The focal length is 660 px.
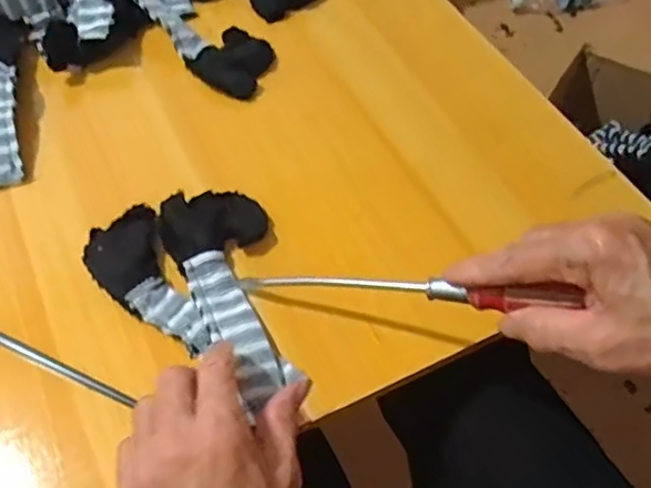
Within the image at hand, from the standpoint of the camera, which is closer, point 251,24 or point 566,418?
point 566,418

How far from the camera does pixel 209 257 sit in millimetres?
459

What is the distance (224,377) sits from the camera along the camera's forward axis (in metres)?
0.347

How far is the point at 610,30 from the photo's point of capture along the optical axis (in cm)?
140.5

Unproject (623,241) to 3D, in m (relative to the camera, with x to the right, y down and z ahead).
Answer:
(0.135, -0.001, 0.302)

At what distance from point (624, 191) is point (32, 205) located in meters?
0.455

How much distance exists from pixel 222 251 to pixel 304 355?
0.097 m

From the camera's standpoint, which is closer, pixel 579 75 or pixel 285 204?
pixel 285 204

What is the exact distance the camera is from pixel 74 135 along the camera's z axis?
1.786 ft

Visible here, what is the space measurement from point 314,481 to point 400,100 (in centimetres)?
31.6

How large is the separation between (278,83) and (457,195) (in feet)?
0.628

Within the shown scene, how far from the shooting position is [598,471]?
0.457 meters

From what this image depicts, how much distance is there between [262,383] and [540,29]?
3.992ft

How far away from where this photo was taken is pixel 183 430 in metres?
0.329

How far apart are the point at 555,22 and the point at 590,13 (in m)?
0.089

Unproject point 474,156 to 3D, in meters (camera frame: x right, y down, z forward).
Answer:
(0.117, -0.069, 0.524)

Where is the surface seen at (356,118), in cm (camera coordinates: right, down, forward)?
(2.6, -10.6, 55.2)

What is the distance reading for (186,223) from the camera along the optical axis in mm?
475

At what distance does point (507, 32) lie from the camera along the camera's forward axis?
1387 millimetres

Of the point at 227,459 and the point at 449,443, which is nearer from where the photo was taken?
the point at 227,459

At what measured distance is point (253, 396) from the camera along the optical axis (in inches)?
15.68

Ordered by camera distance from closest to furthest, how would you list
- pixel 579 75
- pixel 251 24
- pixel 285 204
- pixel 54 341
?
pixel 54 341 → pixel 285 204 → pixel 251 24 → pixel 579 75

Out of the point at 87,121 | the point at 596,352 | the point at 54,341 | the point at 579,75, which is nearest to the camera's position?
the point at 596,352
